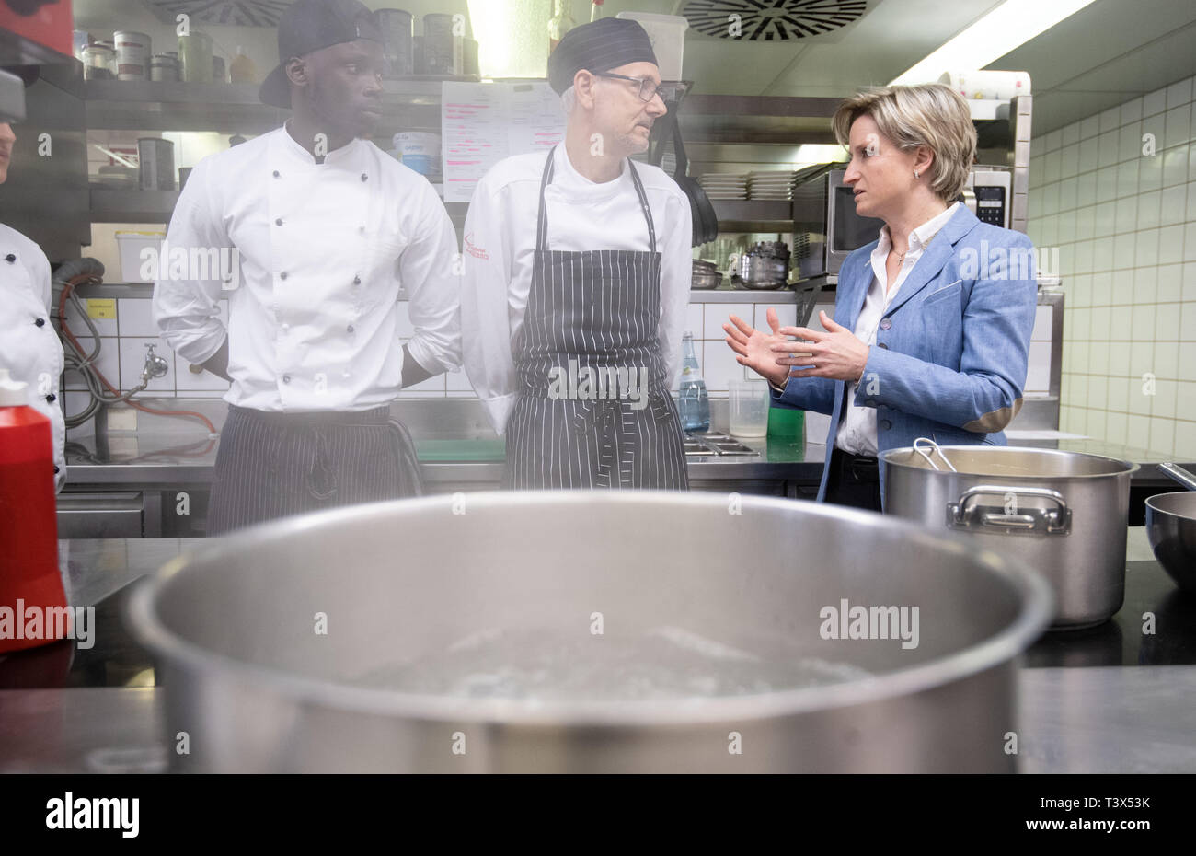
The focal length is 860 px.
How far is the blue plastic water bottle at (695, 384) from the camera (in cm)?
229.7
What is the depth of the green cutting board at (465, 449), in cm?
200.9
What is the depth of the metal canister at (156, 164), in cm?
192.1
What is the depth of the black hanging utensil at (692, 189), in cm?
189.7
